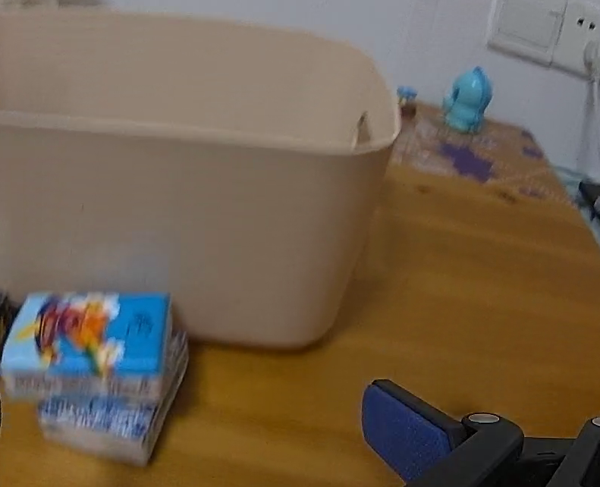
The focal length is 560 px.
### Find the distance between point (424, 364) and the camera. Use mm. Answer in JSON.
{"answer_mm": 298}

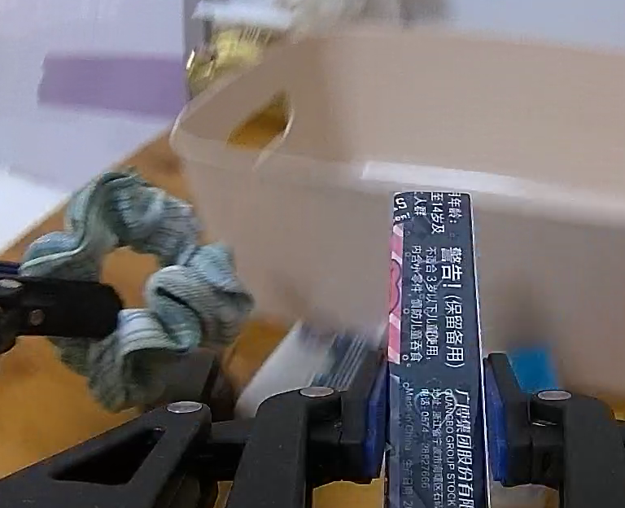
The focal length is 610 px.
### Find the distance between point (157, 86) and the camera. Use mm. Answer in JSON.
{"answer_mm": 819}

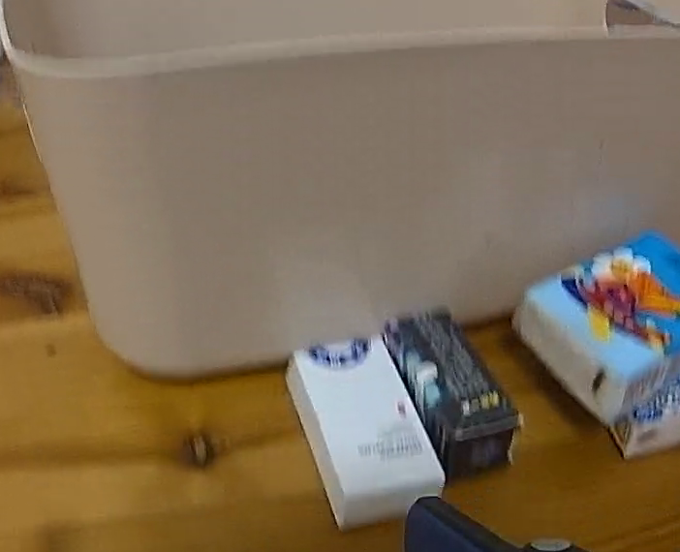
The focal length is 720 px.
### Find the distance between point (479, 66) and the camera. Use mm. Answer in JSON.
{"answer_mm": 185}

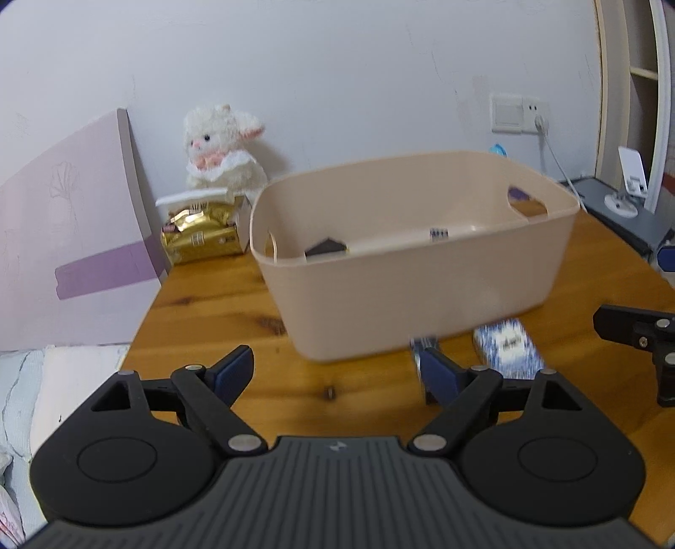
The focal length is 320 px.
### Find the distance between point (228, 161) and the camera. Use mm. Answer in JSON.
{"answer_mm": 490}

